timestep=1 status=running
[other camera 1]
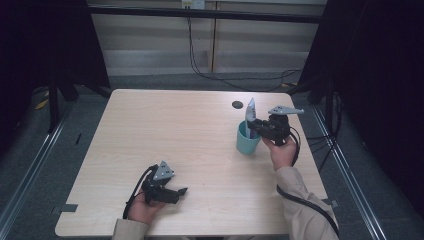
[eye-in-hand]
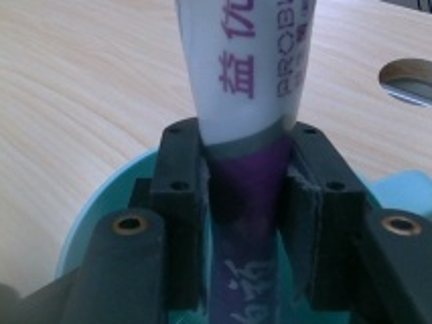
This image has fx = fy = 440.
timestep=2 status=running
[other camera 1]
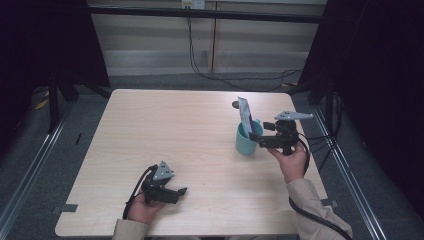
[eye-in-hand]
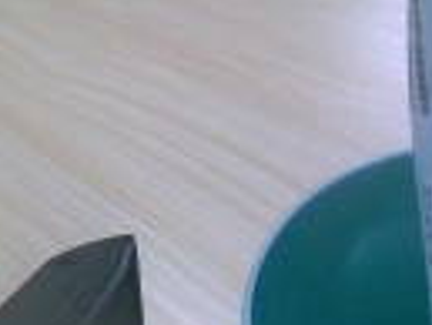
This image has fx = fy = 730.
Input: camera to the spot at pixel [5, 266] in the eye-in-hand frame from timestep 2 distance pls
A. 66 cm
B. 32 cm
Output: B.
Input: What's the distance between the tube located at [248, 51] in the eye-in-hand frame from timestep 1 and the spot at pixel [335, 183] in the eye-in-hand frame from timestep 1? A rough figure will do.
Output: 3 cm
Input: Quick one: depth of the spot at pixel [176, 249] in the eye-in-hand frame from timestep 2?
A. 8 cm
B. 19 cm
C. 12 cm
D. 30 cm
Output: D.
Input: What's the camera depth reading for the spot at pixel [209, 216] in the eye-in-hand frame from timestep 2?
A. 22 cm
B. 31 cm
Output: B.
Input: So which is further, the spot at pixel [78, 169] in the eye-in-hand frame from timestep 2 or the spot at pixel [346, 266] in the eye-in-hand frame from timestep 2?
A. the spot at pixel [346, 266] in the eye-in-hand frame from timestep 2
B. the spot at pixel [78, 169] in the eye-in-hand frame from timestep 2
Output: B.
